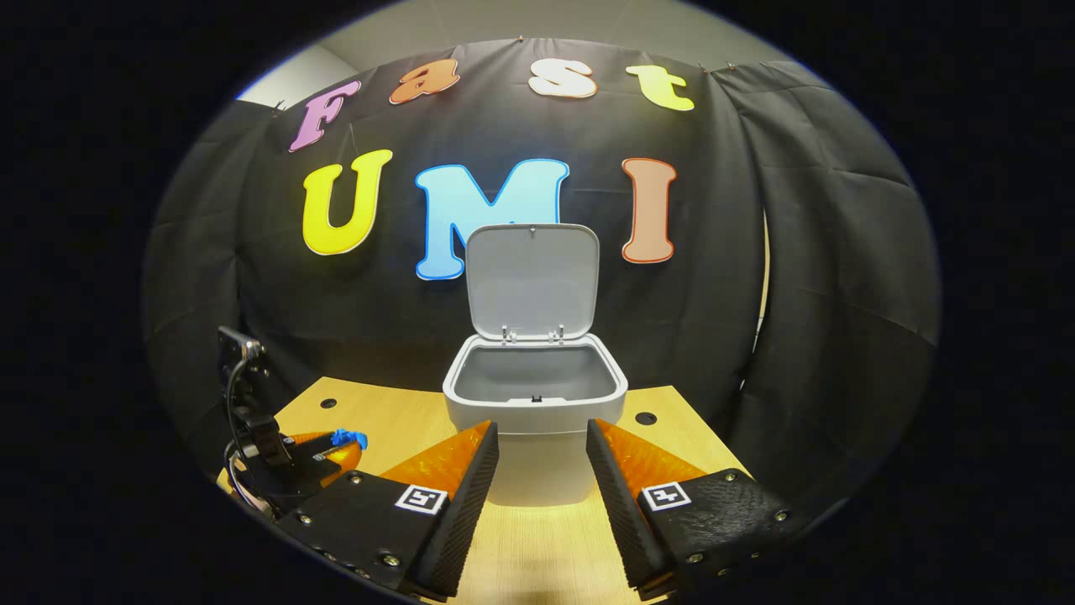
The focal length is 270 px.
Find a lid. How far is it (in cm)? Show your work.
Position in the image: (532, 277)
Endpoints: (468, 281), (597, 283)
Apparent span = √((597 - 468)² + (283 - 281)²) = 129 px
Actual span ≈ 18.4 cm
Depth = focal length × actual span / apparent span = 270 × 18.4 / 129 = 38.5 cm
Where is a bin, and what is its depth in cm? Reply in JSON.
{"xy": [535, 454], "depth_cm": 25.5}
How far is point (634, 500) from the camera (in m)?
0.07
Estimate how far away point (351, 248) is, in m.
0.50
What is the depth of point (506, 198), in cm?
51.0
